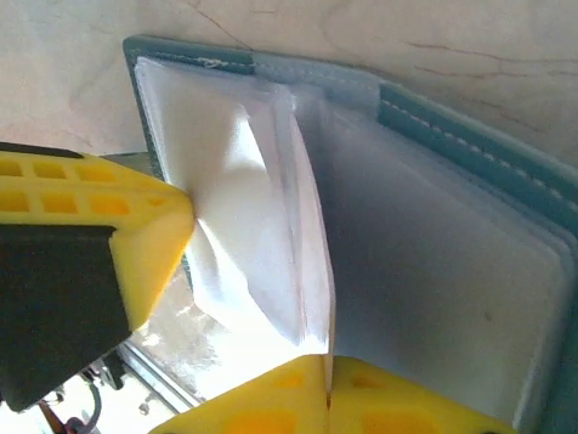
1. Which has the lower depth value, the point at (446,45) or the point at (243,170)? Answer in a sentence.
The point at (446,45) is in front.
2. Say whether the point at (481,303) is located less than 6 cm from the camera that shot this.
No.
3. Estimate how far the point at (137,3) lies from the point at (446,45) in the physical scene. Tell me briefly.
roughly 9.8 cm
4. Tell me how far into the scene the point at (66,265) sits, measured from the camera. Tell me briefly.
11.7 cm.
